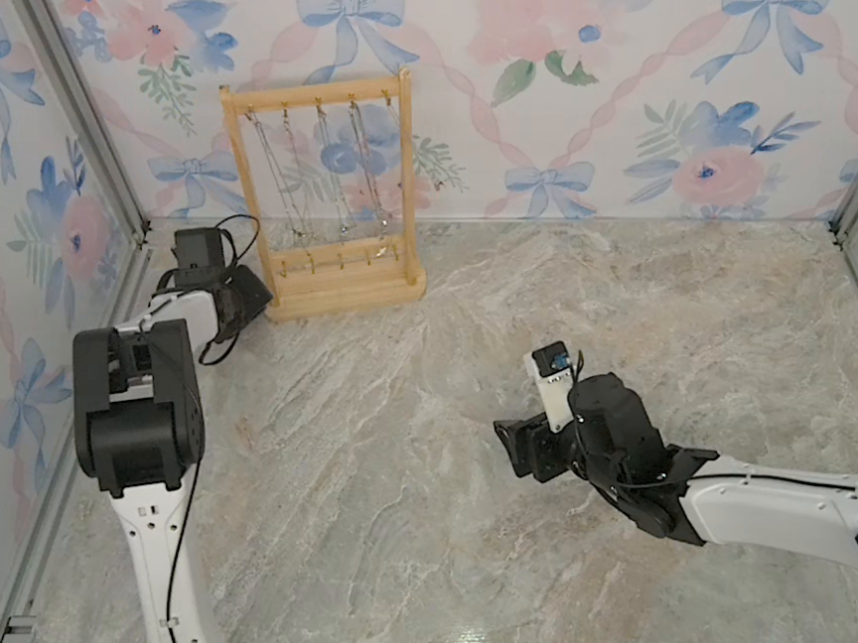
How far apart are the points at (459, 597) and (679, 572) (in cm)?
26.3
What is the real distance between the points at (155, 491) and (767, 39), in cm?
94.2
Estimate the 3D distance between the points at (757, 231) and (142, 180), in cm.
101.1
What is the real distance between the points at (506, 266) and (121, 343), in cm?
65.2
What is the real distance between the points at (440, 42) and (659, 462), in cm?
63.4
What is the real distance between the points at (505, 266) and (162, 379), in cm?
65.6
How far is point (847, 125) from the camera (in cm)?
112.2
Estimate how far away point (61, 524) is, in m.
0.931
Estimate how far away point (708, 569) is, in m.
0.881
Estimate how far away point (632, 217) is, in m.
1.258
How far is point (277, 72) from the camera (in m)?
1.050
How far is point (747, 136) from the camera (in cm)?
114.4
